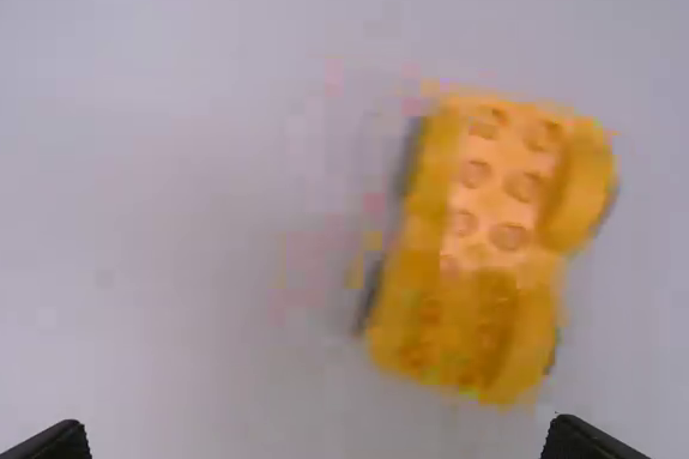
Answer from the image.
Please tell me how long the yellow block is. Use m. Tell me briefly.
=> Probably 0.08 m.
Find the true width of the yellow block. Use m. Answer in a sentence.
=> My estimate is 0.05 m.
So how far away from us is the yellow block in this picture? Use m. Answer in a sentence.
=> I'd estimate 0.13 m.
